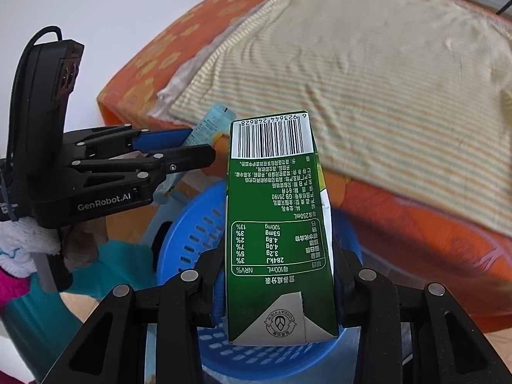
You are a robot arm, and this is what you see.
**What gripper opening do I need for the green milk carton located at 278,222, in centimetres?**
Probably around 4.3 centimetres.

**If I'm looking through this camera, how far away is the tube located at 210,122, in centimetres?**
19.2 centimetres.

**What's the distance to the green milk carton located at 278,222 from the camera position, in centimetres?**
I'd say 9.2 centimetres.

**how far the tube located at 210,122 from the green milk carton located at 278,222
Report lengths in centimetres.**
Looks like 13.1 centimetres.

